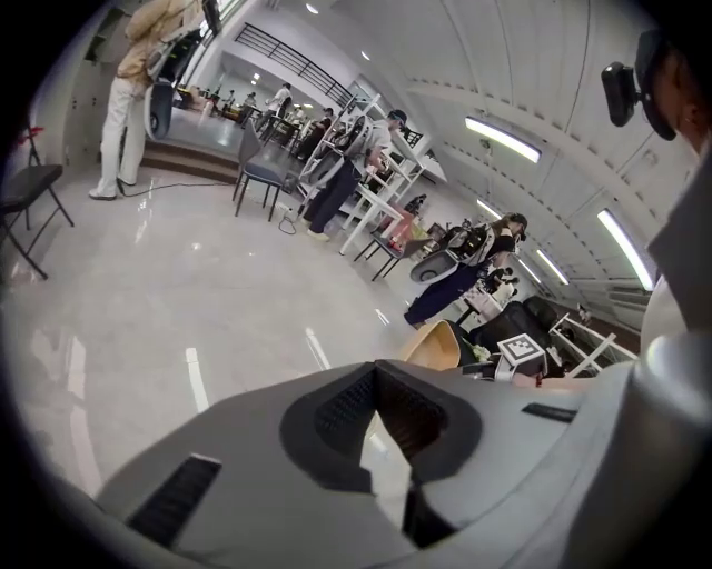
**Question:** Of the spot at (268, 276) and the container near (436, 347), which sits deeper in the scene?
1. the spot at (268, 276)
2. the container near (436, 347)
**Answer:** 1

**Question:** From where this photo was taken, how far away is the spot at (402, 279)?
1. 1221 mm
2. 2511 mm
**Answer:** 2

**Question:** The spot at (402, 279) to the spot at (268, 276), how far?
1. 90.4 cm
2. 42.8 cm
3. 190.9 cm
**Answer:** 3

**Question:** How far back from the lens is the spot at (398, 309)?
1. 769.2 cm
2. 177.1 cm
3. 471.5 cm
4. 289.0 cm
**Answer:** 2

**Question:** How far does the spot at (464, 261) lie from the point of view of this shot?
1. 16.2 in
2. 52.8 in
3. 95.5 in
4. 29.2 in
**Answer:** 2

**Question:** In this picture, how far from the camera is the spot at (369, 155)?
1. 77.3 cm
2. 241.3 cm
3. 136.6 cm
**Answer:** 3

